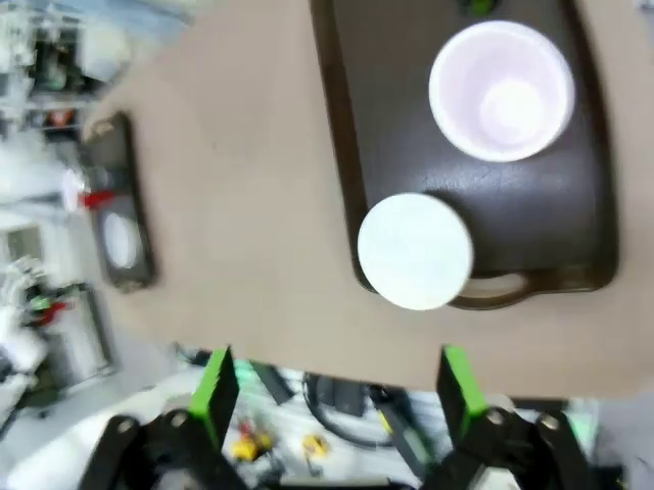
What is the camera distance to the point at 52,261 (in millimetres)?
3218

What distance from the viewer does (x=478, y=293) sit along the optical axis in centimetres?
35.8

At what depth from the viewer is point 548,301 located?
0.332 m

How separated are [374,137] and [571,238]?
234mm

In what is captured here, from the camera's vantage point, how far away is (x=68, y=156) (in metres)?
3.206

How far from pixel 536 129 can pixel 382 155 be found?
16.8cm

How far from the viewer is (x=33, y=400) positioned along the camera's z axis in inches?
107.71

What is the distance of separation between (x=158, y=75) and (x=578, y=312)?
753 millimetres

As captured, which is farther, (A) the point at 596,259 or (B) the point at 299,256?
(B) the point at 299,256

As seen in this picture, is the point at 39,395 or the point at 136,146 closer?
the point at 136,146

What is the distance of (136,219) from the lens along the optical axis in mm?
701

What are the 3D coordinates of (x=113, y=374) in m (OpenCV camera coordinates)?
(-2.694, 1.497, 3.868)

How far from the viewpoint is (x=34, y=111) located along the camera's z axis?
85.29 inches

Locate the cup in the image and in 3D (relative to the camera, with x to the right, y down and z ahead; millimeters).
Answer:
[501,91], at (162, -155, 307)

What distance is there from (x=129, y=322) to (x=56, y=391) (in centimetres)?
339.0

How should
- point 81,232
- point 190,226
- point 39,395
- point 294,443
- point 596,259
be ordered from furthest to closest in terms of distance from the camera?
1. point 81,232
2. point 39,395
3. point 294,443
4. point 190,226
5. point 596,259

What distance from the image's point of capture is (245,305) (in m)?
0.589

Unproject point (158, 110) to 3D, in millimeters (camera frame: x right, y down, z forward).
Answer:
(-327, -269, 613)
